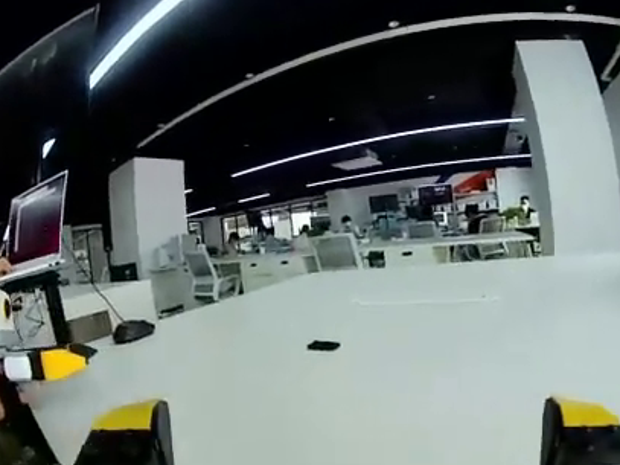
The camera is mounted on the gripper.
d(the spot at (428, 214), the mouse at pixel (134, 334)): 458.1 cm
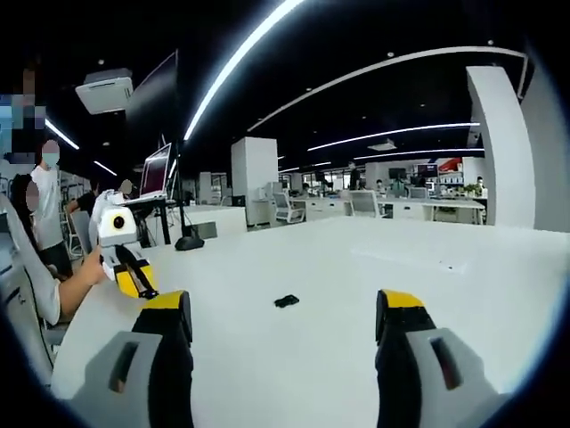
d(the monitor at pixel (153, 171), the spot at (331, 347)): 103.8 cm
